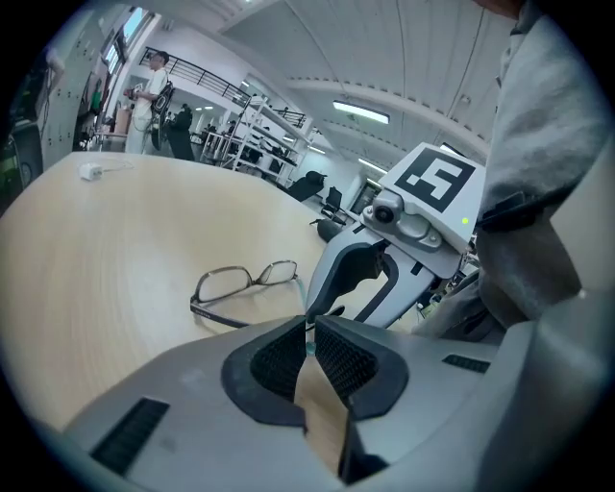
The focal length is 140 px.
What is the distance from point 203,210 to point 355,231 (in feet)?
0.950

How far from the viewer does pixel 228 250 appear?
0.674ft

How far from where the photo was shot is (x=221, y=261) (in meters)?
0.180

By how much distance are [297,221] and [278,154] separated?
146.36 inches

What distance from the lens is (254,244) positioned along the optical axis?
25.6 cm

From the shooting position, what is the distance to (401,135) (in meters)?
2.546

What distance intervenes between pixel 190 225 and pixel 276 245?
6.40 inches

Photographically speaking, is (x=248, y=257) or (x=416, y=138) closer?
(x=248, y=257)

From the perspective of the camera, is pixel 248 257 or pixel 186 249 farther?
pixel 248 257

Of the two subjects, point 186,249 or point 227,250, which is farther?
point 227,250

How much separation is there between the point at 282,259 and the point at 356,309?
0.545 feet

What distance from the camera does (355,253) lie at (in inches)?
5.59

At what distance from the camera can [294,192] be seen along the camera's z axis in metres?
1.729

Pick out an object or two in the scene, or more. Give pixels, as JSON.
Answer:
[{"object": "glasses", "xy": [244, 283]}]

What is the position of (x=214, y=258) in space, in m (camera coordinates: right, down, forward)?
(-0.130, 0.018, 0.178)

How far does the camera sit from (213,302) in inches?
5.12

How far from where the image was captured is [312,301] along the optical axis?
13.0 cm

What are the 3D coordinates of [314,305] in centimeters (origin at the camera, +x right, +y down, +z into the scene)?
(0.5, 5.6, 12.9)
